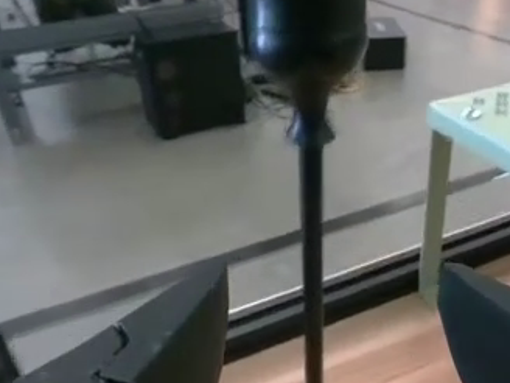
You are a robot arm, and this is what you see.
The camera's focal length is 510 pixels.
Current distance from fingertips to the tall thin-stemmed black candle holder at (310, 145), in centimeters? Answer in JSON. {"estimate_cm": 3.1}
